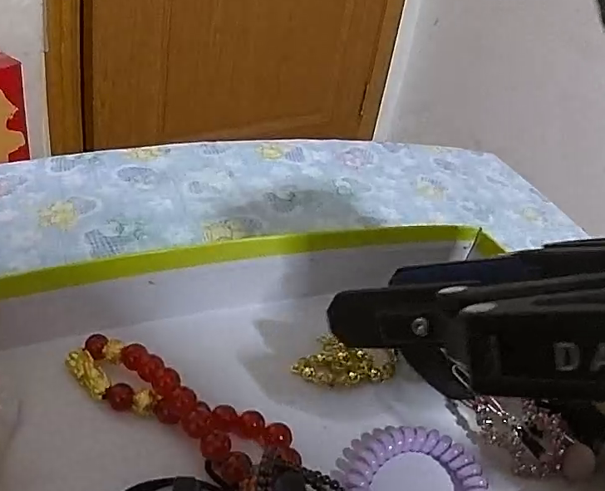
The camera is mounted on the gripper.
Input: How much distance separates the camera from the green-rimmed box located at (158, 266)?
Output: Roughly 193 mm.
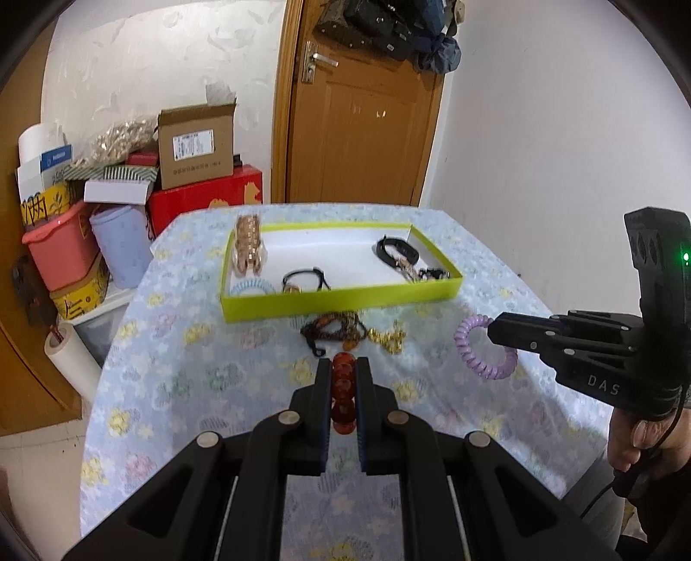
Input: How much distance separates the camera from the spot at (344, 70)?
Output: Roughly 786 mm.
